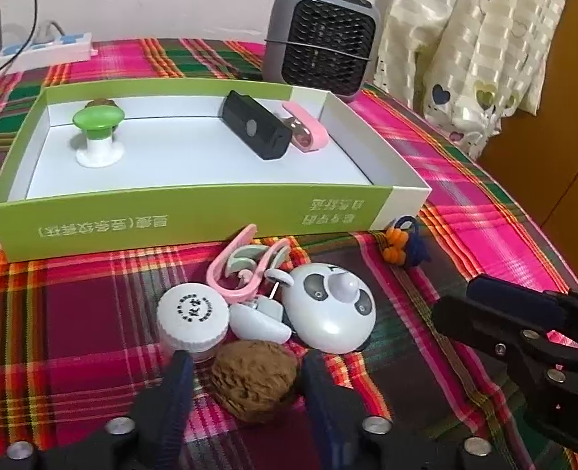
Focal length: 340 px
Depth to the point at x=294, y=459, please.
104 mm.
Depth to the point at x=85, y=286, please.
130 mm.
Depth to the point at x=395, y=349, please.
153 mm.
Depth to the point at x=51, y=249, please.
128 mm.
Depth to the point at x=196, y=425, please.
104 mm.
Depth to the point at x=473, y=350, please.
168 mm.
